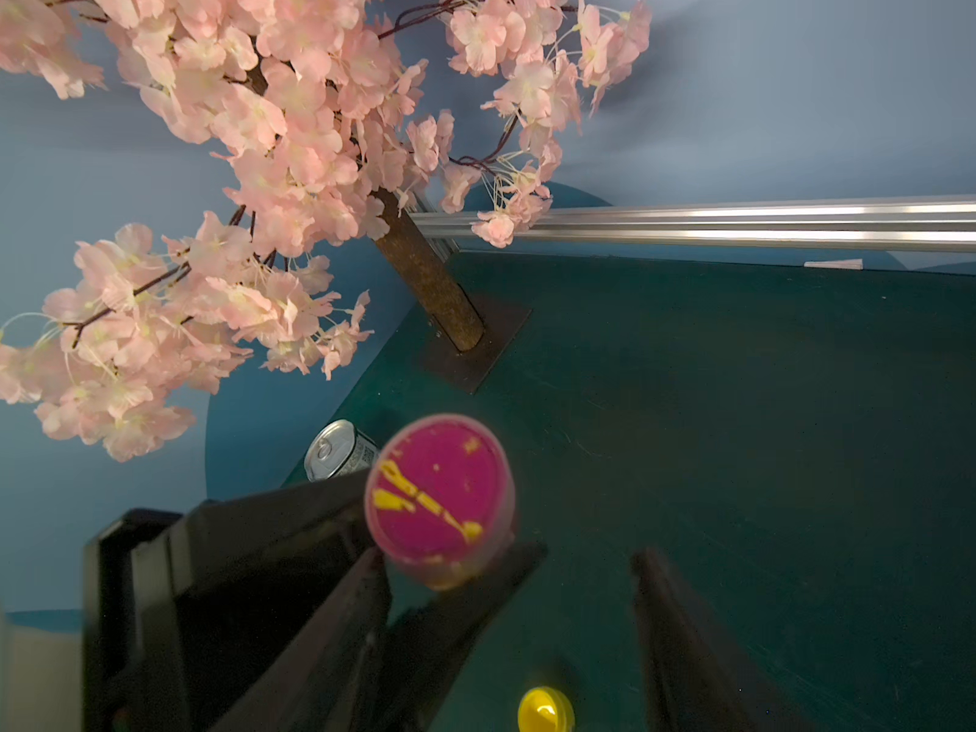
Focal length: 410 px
| claw alignment to the small magenta paint jar located at (439, 489) | Left: 15 mm and up: 21 mm |
